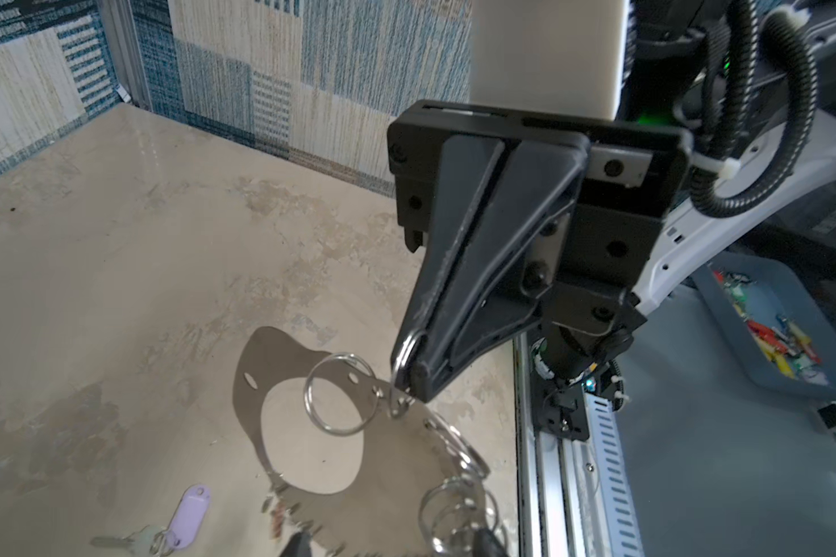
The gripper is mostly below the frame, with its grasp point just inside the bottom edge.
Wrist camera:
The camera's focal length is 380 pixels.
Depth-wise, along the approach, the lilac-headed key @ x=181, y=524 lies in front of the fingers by 6.0 in.
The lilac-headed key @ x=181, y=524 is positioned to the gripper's left.
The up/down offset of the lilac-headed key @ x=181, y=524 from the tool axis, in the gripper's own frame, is 7.5 in down.
